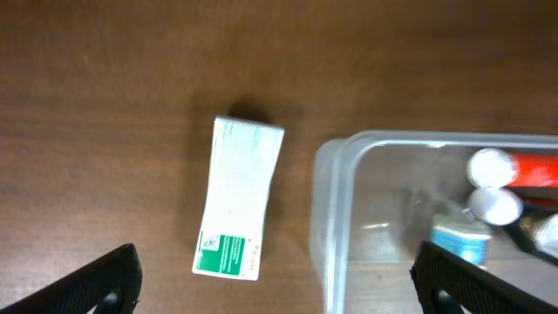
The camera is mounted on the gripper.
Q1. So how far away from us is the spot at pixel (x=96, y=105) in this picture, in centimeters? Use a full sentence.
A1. Relative to the camera, the spot at pixel (x=96, y=105) sits at a depth of 21.9 cm.

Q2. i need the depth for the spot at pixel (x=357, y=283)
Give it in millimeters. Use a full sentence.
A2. The camera sees the spot at pixel (x=357, y=283) at a depth of 261 mm.

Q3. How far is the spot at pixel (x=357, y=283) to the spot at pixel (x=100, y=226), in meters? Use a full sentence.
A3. The spot at pixel (x=100, y=226) lies at a distance from the spot at pixel (x=357, y=283) of about 0.229 m.

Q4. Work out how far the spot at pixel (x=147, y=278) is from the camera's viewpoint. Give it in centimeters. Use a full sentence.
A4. The depth of the spot at pixel (x=147, y=278) is 23.9 cm.

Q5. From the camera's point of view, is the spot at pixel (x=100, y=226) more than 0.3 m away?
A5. No

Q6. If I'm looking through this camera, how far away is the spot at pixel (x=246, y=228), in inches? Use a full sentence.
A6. The spot at pixel (x=246, y=228) appears at a camera distance of 8.3 in.

